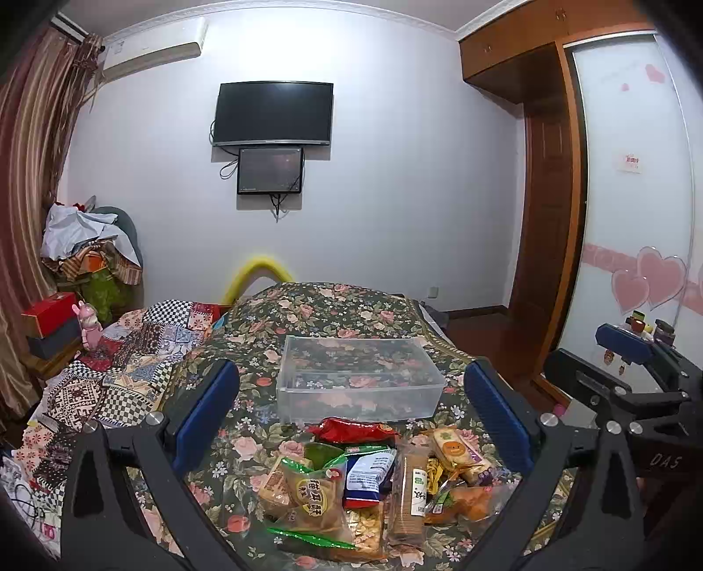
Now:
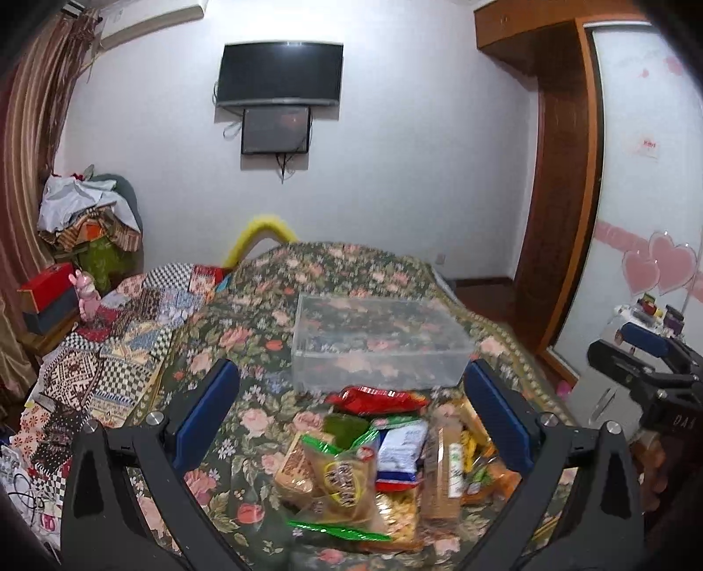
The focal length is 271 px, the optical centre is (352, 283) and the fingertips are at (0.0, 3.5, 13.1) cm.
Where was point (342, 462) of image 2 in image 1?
[312, 479]
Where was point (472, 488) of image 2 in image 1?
[436, 508]
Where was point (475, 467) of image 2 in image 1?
[442, 489]
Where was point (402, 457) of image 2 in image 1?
[368, 479]
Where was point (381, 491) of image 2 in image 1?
[349, 507]
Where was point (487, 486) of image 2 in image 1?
[449, 508]
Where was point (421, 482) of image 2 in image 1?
[389, 502]
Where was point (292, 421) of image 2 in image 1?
[278, 449]
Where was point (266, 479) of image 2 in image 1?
[253, 496]
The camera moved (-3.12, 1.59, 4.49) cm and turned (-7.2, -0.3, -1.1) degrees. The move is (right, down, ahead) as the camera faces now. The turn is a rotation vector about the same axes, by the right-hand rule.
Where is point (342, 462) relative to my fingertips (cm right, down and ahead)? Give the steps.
Same point in image 1: (312, 479)
Lens distortion: too large to triangulate
Depth by eye ≈ 17.9 cm
Right of the camera ≈ -0.8 cm
Down from the camera ≈ 14.0 cm
Offset = (right, down, depth) − fingertips = (-0.8, 14.0, 17.9) − (0.0, 3.5, 13.1) = (-0.8, 10.5, 4.8) cm
Between the fingers? no
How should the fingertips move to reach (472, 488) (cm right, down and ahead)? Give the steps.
Same point in image 1: (436, 508)
Lens distortion: too large to triangulate
Depth by eye ≈ 19.3 cm
Right of the camera ≈ 12.1 cm
Down from the camera ≈ 20.5 cm
Offset = (right, down, depth) − fingertips = (12.1, 20.5, 19.3) − (0.0, 3.5, 13.1) = (12.1, 17.0, 6.2) cm
Between the fingers? no
